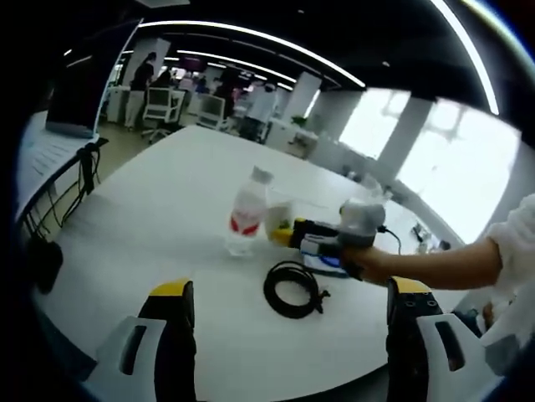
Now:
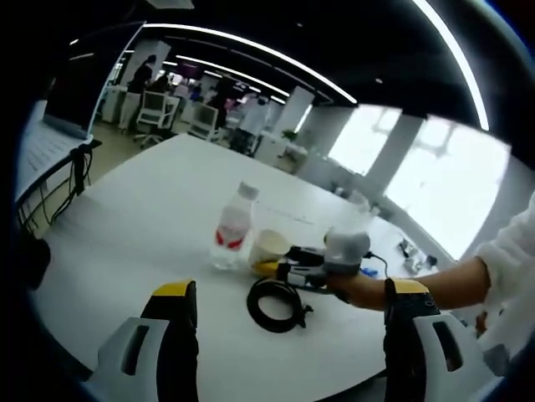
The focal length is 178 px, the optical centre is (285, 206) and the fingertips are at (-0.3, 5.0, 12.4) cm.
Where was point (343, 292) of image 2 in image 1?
[356, 267]
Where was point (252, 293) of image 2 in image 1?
[268, 279]
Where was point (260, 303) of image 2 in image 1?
[276, 289]
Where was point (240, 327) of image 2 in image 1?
[255, 314]
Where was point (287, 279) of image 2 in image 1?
[303, 262]
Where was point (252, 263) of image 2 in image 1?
[268, 248]
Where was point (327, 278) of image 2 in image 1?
[342, 249]
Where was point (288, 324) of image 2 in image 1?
[305, 310]
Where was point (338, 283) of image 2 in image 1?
[352, 256]
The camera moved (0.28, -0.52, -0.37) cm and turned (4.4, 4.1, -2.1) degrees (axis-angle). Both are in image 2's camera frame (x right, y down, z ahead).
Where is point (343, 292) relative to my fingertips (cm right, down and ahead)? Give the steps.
Match in image 1: (356, 267)
Lens distortion: too large to triangulate
Estimated depth ≈ 27.4 cm
Right of the camera ≈ 10.1 cm
Down from the camera ≈ 15.0 cm
Offset = (right, down, depth) - fingertips = (10.1, 15.0, 27.4) - (-0.3, 5.0, 12.4) = (10.4, 10.0, 15.0) cm
Between the fingers? no
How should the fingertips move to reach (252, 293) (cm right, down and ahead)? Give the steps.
Match in image 1: (268, 279)
Lens distortion: small
Without the rotation = (268, 279) rotated by (-4.4, -4.1, 2.1) degrees = (251, 295)
Shift in y = 295 - 293 = 2 px, too small to triangulate
Estimated depth ≈ 29.0 cm
Right of the camera ≈ -6.0 cm
Down from the camera ≈ 15.6 cm
Offset = (right, down, depth) - fingertips = (-6.0, 15.6, 29.0) - (-0.3, 5.0, 12.4) = (-5.7, 10.6, 16.6) cm
Between the fingers? no
